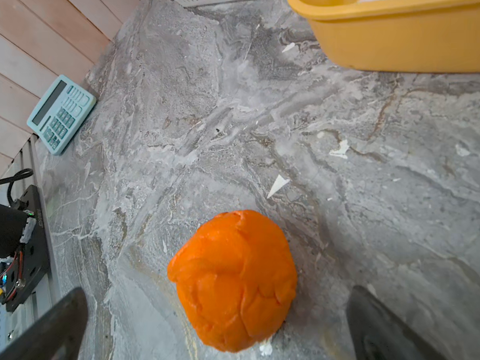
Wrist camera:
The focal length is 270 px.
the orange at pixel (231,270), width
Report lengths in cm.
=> The orange at pixel (231,270): about 5.9 cm.
